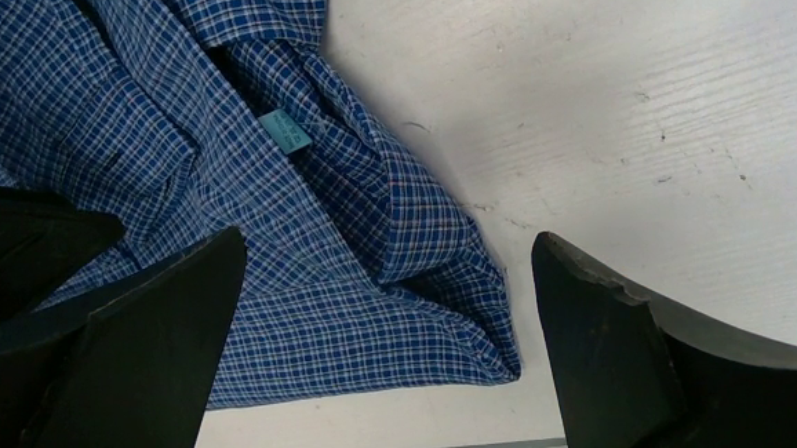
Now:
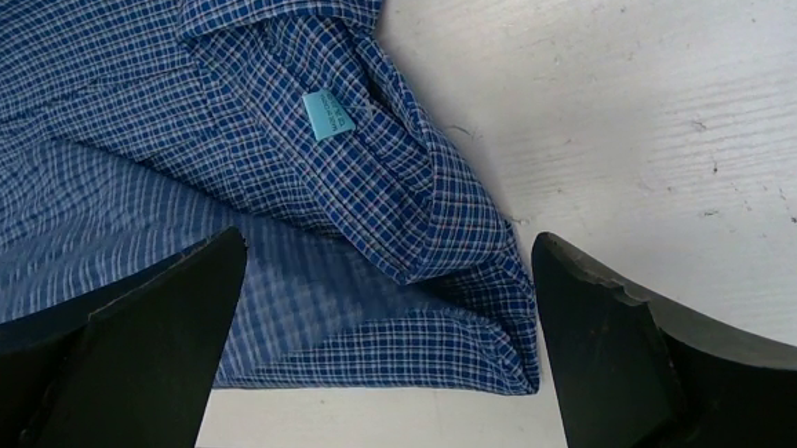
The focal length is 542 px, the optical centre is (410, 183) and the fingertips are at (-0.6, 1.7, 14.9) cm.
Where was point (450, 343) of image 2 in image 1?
[433, 341]
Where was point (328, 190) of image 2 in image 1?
[295, 204]
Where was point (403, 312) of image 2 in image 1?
[384, 316]
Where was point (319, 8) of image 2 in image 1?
[261, 32]
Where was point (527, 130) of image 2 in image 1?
[479, 118]
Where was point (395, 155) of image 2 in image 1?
[353, 165]
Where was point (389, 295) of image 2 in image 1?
[367, 301]
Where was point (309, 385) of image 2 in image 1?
[301, 397]
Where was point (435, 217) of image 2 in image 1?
[394, 222]
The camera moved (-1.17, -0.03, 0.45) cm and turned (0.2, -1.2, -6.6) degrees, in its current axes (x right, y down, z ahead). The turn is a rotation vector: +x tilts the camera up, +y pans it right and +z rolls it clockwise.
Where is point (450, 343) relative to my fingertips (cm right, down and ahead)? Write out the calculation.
In image 1: (433, 341)
Lens distortion: small
Without the rotation = (433, 341) rotated by (-0.2, 1.2, 6.6) degrees = (426, 345)
Parallax in x = 426 − 450 = -24 px
Pixels from centre = 426 − 410 = 16 px
Depth = (focal length × move right − pixels from centre × move ahead) ÷ parallax = (542 × (-1.17) − 16 × 0.45) ÷ (-24) = (-634.14 − 7.2) ÷ (-24) = -641.34 ÷ (-24) = 26.7 cm
Right of the camera = (x − centre x) × depth ÷ focal length = (450 − 410) × 26.7 ÷ 542 = 2.0 cm
Down from the camera = (y − centre y) × depth ÷ focal length = (343 − 183) × 26.7 ÷ 542 = 7.9 cm
Offset = (right, down, depth) − fingertips = (2.0, 7.9, 26.7) − (-0.6, 1.7, 14.9) = (2.6, 6.2, 11.8) cm
Is that point where the fingertips would close? no
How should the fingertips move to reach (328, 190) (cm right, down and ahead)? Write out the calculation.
In image 1: (295, 204)
Lens distortion: small
Without the rotation = (295, 204) rotated by (-0.2, 1.2, 6.6) degrees = (305, 193)
Parallax in x = 305 − 328 = -23 px
Pixels from centre = 305 − 410 = -105 px
Depth = (focal length × move right − pixels from centre × move ahead) ÷ parallax = (542 × (-1.17) − (-105) × 0.45) ÷ (-23) = (-634.14 − (-47.25)) ÷ (-23) = -586.89 ÷ (-23) = 25.5 cm
Right of the camera = (x − centre x) × depth ÷ focal length = (328 − 410) × 25.5 ÷ 542 = -3.9 cm
Down from the camera = (y − centre y) × depth ÷ focal length = (190 − 183) × 25.5 ÷ 542 = 0.3 cm
Offset = (right, down, depth) − fingertips = (-3.9, 0.3, 25.5) − (-0.6, 1.7, 14.9) = (-3.3, -1.4, 10.6) cm
Is that point where the fingertips would close? no
